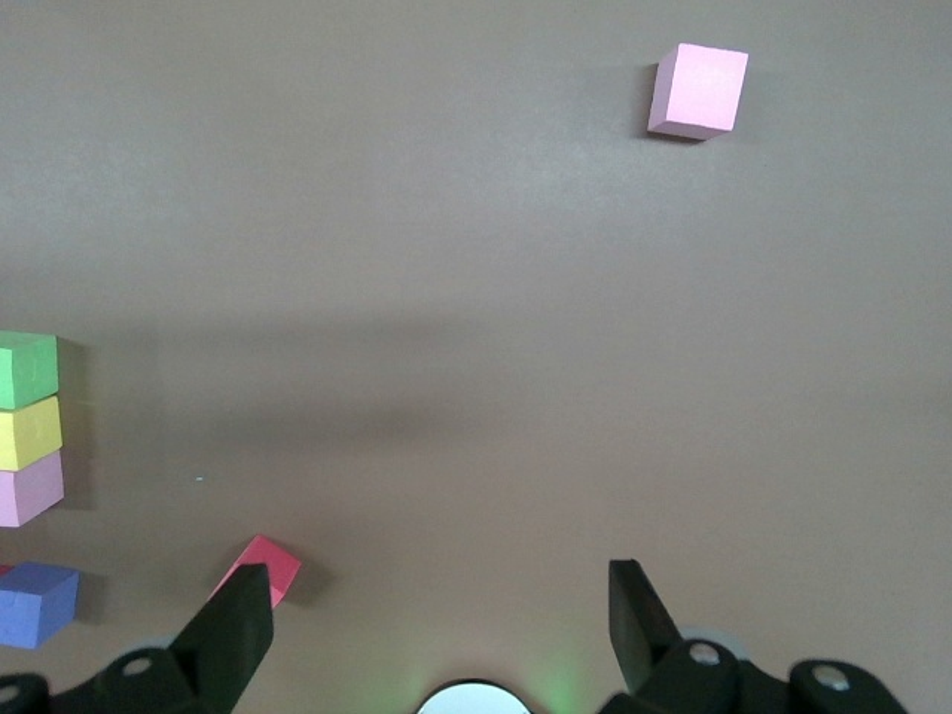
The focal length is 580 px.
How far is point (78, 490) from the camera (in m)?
0.632
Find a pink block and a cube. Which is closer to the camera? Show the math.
Pink block: pixel (699, 81), depth ≈ 48.1 cm
Cube: pixel (283, 564), depth ≈ 62.4 cm
Compare the depths: 48.1 < 62.4
Closer to the camera: pink block
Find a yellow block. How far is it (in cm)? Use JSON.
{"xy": [31, 435], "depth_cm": 57.5}
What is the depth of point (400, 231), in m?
0.567
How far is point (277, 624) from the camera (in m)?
0.665
